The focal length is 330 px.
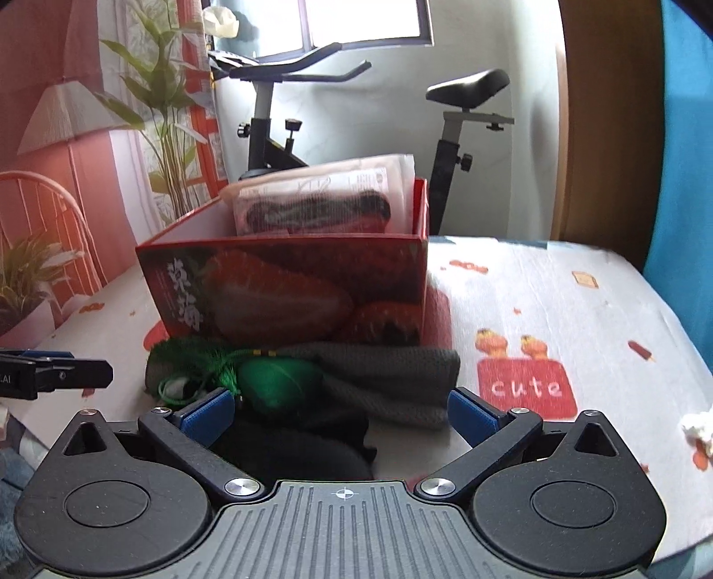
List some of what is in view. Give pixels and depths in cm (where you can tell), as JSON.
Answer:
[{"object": "red strawberry-print box", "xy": [290, 285], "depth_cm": 28.3}, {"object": "white cloth", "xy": [557, 321], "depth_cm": 32.9}, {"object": "plant", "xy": [170, 112], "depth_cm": 62.5}, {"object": "grey knit cloth", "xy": [401, 370], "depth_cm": 25.4}, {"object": "black cloth", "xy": [290, 450]}, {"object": "green tasselled pouch", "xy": [276, 383], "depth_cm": 21.7}]

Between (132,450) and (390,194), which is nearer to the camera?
(132,450)

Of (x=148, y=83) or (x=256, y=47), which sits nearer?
(x=148, y=83)

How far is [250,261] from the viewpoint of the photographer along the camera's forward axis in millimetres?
280

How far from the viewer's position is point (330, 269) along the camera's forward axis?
266 millimetres

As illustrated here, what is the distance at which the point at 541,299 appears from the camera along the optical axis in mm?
369

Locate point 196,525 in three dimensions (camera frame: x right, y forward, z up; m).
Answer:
(-0.026, 0.047, -0.039)

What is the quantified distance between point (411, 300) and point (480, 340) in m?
0.11

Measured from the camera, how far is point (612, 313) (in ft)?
1.06

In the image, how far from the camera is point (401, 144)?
108.2 centimetres

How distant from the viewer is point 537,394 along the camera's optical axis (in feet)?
0.82

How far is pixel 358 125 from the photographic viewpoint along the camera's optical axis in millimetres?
1084

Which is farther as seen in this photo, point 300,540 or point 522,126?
point 522,126

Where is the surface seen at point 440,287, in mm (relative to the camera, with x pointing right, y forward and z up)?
(127, 417, 31)

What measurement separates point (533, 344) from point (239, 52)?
5.296ft

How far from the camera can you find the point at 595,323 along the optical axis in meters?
0.31

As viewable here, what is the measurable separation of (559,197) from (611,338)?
0.39 metres

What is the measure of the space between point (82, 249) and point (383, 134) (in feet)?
3.35
